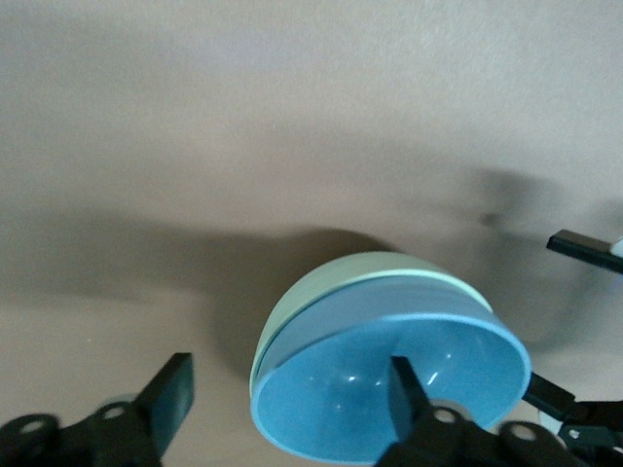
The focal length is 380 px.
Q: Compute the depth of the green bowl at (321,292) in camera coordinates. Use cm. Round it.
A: 16 centimetres from the camera.
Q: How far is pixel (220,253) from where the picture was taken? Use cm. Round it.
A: That's 21 centimetres.
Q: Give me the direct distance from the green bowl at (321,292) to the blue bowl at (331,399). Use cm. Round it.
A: roughly 9 centimetres
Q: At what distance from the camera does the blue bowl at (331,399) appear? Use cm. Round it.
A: Around 22 centimetres.
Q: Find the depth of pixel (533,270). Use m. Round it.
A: Estimated at 0.25 metres.
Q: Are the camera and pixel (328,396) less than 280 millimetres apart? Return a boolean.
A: True
